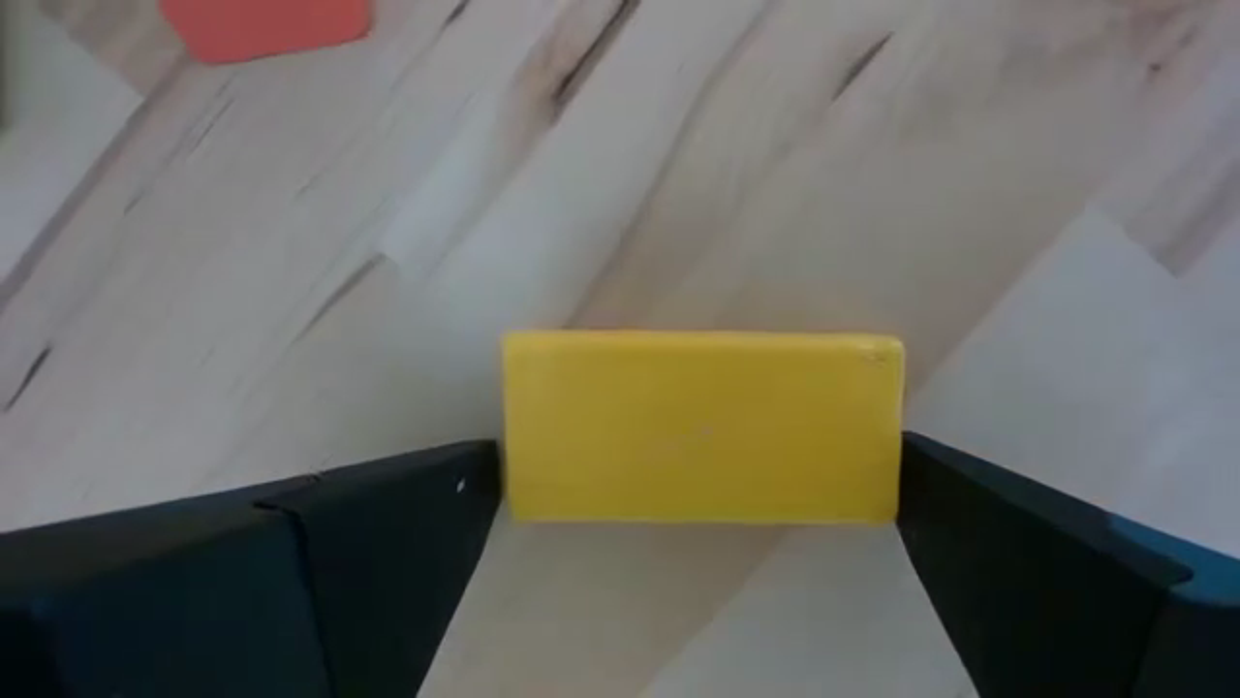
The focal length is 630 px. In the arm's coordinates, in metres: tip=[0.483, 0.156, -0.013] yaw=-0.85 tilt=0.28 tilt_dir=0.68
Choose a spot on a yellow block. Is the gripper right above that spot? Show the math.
Yellow block: pixel (702, 427)
Spot straight below the gripper: (684, 465)
Gap right in the picture ≈ 0.000 m
Gap up in the picture ≈ 0.011 m
Picture right, in the arm's axes = (cos(yaw), sin(yaw)) = (cos(-0.85), sin(-0.85)) = (0.660, -0.751)
Picture up, in the arm's axes = (-sin(yaw), cos(yaw)) = (0.751, 0.660)
Move = gap right · picture right + gap up · picture up = 0.000 · (0.660, -0.751) + 0.011 · (0.751, 0.660) = (0.008, 0.007) m
Goal = tip + move = (0.483, 0.156) + (0.008, 0.007) = (0.491, 0.163) m
Distance to move = √(0.008² + 0.007²) = 0.011 m
Lined up (within 0.02 m)? 0.011 < 0.02, so yes
